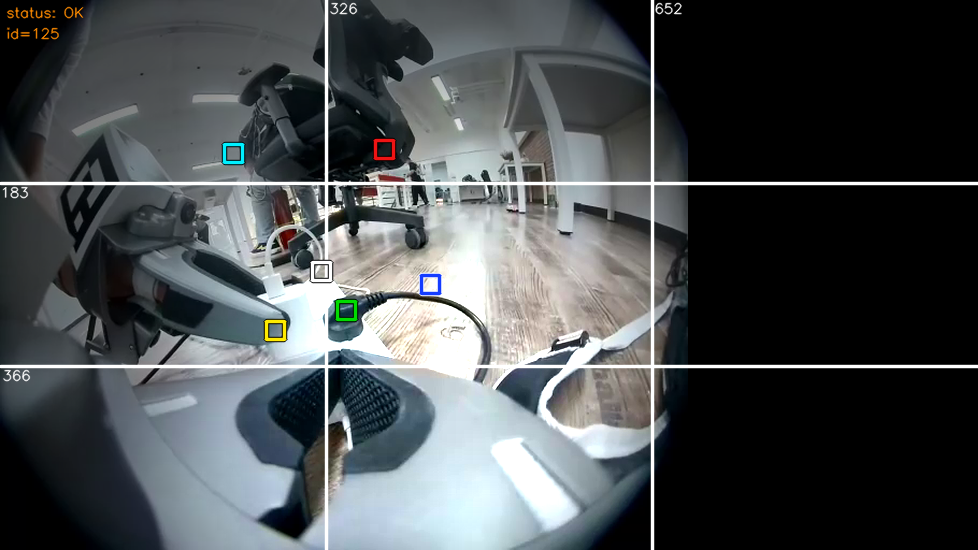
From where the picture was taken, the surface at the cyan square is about 422.2 cm away.
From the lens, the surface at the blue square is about 24.9 cm away.
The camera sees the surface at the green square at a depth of 13.2 cm.
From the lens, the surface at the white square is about 44.1 cm away.
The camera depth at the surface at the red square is 42.0 cm.
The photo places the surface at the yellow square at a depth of 9.7 cm.
